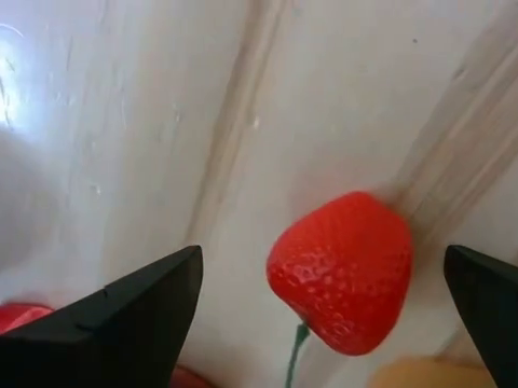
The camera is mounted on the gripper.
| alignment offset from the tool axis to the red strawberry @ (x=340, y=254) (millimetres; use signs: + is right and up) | (2, 12) |
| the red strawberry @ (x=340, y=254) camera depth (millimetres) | 88 |
